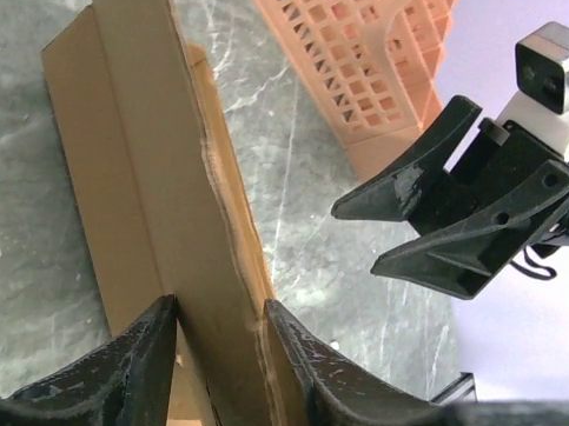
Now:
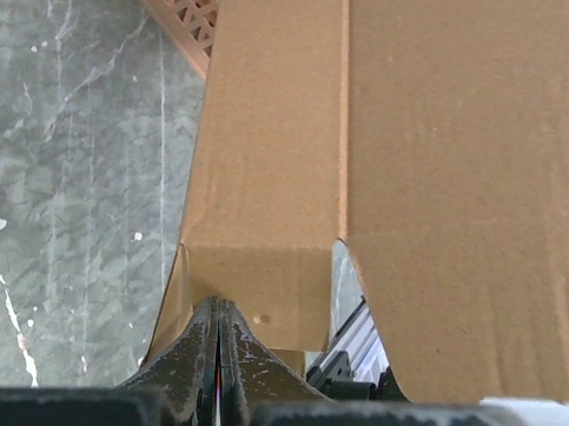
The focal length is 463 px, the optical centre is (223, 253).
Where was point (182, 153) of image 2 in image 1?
[301, 184]
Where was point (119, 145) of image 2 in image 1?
[250, 164]
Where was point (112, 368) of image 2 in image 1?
hidden
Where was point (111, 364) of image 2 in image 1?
hidden
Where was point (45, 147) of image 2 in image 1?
hidden
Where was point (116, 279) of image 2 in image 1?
hidden
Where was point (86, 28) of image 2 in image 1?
[239, 66]
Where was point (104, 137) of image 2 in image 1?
[239, 155]
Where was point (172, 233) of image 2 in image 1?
[284, 252]
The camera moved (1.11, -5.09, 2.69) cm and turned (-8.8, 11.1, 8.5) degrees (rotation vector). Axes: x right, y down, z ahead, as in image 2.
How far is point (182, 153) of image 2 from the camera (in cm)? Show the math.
Match in image 1: (301, 184)
Lens distortion: small
With the camera's turn undone = (301, 184) rotated by (8.8, -11.1, -8.5) degrees = (195, 106)
Shift in y = 106 - 153 = -47 px
Pixels from centre = 106 - 253 = -147 px
Depth = (focal length · move down - pixels from centre · move ahead) / shift = (463 · (-5.09) - (-147) · 2.69) / (-47) = (-2356.67 - (-395.43)) / (-47) = -1961.24 / (-47) = 41.7 cm
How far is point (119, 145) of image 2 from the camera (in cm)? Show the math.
Match in image 1: (250, 164)
Lens distortion: small
With the camera's turn undone = (250, 164) rotated by (8.8, -11.1, -8.5) degrees = (139, 90)
Shift in y = 90 - 145 = -55 px
Pixels from centre = 90 - 253 = -163 px
Depth = (focal length · move down - pixels from centre · move ahead) / shift = (463 · (-5.09) - (-163) · 2.69) / (-55) = (-2356.67 - (-438.47)) / (-55) = -1918.2 / (-55) = 34.9 cm
